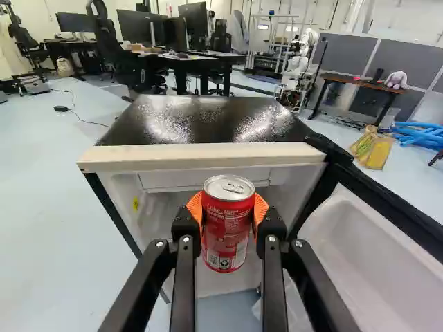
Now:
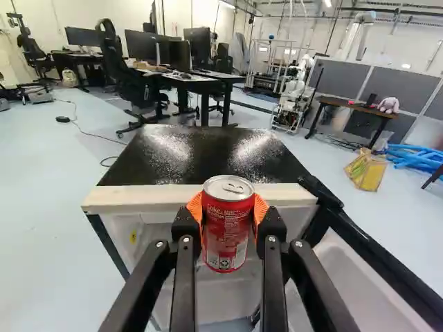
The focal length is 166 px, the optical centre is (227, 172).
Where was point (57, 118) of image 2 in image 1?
[55, 108]
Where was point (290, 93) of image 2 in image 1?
[292, 71]
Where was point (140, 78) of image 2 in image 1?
[135, 59]
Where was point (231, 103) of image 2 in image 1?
[231, 86]
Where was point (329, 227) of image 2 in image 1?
[338, 183]
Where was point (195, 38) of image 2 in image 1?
[191, 15]
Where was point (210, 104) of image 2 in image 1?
[210, 87]
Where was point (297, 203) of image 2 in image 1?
[302, 161]
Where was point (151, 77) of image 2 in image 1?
[146, 57]
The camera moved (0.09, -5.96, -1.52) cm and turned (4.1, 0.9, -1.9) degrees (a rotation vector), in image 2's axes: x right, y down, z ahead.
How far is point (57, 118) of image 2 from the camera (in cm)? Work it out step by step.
In image 1: (55, 108)
Lens distortion: too large to triangulate
Estimated depth ≈ 237.0 cm
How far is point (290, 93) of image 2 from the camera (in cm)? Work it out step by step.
In image 1: (292, 71)
Lens distortion: small
With the camera's turn undone = (292, 71) rotated by (-4.1, -0.9, 1.9) degrees = (290, 89)
Parallax in y = 89 - 93 = -4 px, too small to triangulate
Estimated depth ≈ 278.1 cm
